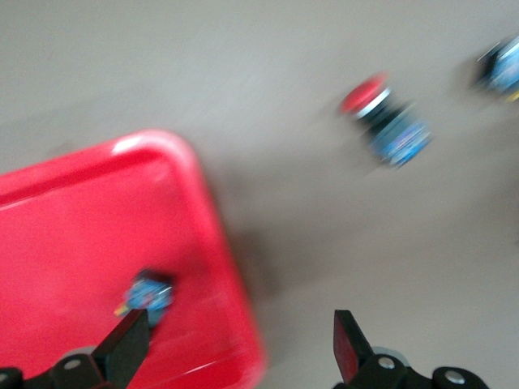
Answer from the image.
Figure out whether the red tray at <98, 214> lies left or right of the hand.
left
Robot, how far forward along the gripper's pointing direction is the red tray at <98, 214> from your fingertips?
4.8 inches
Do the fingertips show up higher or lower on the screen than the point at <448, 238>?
lower
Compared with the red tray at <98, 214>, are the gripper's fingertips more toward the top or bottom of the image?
bottom
